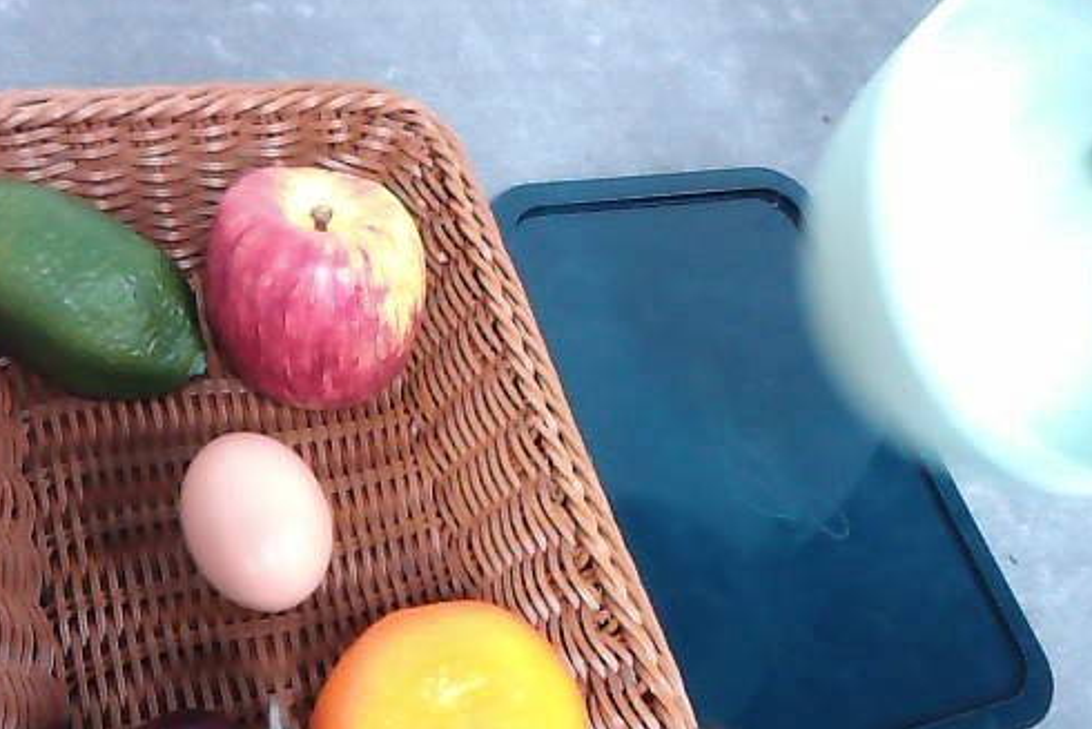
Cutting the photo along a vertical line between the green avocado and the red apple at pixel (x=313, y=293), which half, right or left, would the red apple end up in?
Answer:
right
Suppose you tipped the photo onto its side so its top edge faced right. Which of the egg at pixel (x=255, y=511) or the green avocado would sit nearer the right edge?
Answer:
the green avocado
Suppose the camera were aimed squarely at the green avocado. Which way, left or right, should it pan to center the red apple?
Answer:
right
